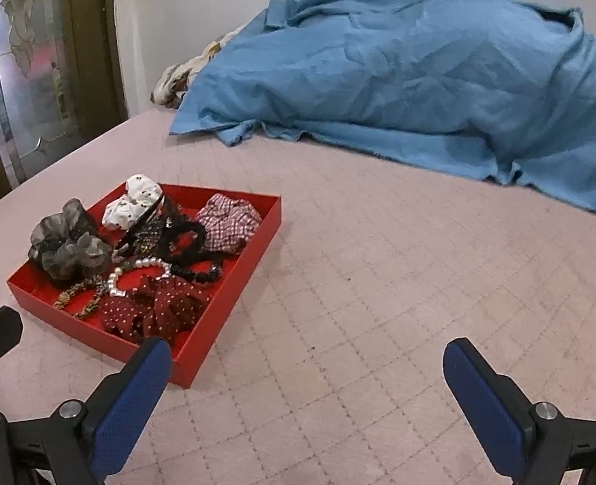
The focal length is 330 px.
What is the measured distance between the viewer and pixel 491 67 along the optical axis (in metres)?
0.455

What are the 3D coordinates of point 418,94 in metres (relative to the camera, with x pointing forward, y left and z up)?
(0.528, -0.218, 0.271)

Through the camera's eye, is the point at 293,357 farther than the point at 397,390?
Yes

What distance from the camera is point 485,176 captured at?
494 mm

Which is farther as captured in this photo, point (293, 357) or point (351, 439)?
point (293, 357)

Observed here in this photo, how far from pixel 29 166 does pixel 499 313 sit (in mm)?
1294

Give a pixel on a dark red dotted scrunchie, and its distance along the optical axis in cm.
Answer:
(157, 308), 22.8 cm

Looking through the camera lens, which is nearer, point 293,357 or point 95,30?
point 293,357

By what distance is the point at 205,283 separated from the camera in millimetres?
293

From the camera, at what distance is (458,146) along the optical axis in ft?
1.780

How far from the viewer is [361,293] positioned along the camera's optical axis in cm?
30.0

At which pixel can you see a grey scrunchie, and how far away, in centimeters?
(67, 246), 26.8 centimeters

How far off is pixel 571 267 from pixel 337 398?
0.341 metres

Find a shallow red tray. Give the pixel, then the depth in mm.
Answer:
(223,311), 263 mm

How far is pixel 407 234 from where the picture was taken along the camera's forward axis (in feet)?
1.229

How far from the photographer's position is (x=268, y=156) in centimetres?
56.7

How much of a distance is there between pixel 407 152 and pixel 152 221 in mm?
447

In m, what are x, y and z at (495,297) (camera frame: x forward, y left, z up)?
(0.286, -0.198, -0.056)

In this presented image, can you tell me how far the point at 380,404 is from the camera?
0.205 metres

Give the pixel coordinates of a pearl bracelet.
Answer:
[136, 269]

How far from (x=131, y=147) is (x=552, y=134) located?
2.898 ft
